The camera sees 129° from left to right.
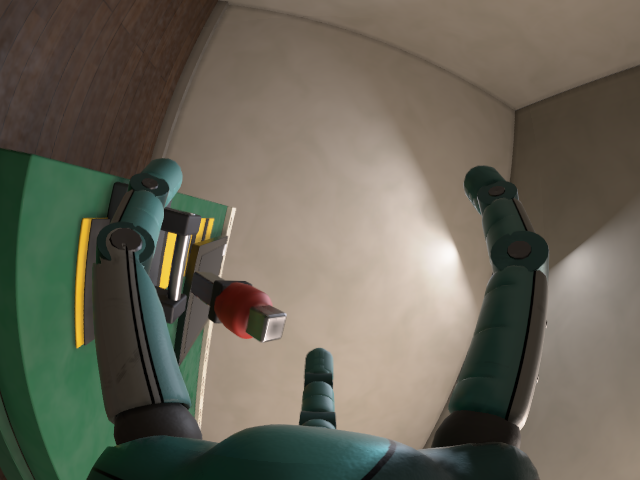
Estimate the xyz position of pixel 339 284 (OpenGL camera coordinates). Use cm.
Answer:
(12.4, -28.3, -179.7)

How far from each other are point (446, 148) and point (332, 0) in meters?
1.303

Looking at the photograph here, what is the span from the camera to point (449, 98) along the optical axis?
183.1 centimetres

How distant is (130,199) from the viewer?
0.271 ft

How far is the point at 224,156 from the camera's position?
64.14 inches

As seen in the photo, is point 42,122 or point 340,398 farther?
point 340,398

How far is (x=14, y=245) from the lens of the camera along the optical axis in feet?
0.342

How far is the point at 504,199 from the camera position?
0.087 m

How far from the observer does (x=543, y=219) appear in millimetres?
1558

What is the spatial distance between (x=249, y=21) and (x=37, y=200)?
6.983 ft

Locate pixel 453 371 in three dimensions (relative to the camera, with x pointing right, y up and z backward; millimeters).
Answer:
(1105, -1088, -2007)

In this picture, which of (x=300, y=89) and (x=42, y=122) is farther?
(x=300, y=89)

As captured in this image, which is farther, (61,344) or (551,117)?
(551,117)

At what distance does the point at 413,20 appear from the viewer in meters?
1.389

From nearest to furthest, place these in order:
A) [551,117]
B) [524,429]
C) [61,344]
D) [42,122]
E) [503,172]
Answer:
[61,344], [42,122], [524,429], [551,117], [503,172]

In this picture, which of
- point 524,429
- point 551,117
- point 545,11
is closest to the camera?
point 545,11

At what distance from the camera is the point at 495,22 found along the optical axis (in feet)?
3.662

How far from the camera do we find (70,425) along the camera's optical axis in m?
0.155

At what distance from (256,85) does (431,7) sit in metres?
1.220

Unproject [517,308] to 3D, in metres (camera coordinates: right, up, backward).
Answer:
(0.047, -0.016, -0.055)

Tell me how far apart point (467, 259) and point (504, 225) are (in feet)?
7.024

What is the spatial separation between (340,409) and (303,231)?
4.442 ft

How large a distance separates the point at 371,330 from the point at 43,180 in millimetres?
1931
